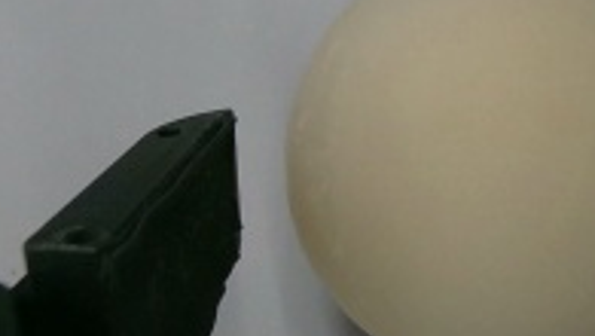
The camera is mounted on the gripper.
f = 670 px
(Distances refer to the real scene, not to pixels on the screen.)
### Report the point-to-point distance between pixel (105, 200) and pixel (111, 313). Reply in plain English.
13 millimeters or so.

### Report the point-to-point distance between pixel (242, 295) and pixel (511, 105). Reply in plain English.
68 millimeters or so.

### Report the point-to-point distance between pixel (111, 282) and pixel (38, 32). Reply in plain English.
102 millimeters or so.

### Is pixel (242, 295) or pixel (511, 105) the nearer one? Reply in plain English.
Pretty sure it's pixel (511, 105).

### Which is closer to where the photo was taken from, pixel (38, 32) or pixel (111, 313)? Reply in plain English.
Pretty sure it's pixel (111, 313).

### I'm checking: pixel (111, 282) further than 90 millimeters from the camera? Answer yes or no.
no

